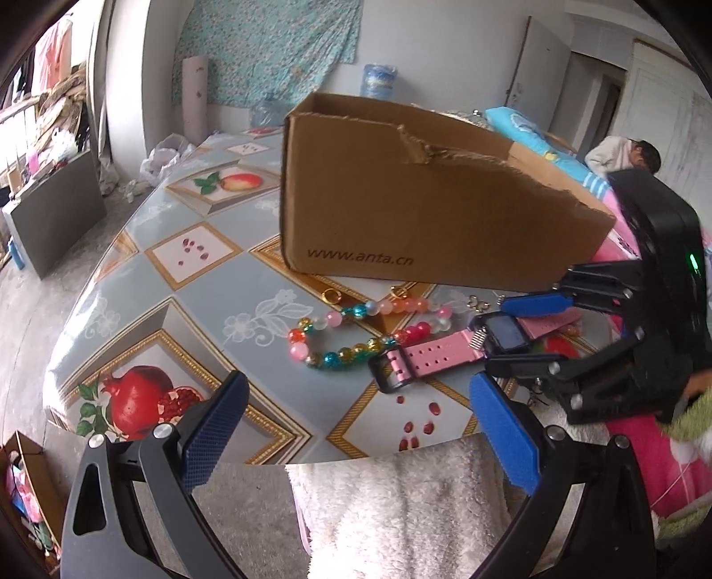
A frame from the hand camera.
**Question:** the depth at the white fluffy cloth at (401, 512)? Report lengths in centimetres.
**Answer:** Looks like 12.0 cm.

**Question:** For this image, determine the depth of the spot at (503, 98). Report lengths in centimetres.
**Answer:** Looks like 184.5 cm.

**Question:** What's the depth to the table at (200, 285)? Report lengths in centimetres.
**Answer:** The depth is 17.9 cm.

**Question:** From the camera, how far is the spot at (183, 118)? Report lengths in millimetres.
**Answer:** Its depth is about 1331 mm.

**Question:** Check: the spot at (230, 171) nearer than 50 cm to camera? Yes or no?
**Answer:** yes

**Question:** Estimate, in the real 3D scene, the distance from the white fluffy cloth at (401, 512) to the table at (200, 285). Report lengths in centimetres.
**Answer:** roughly 20.1 cm

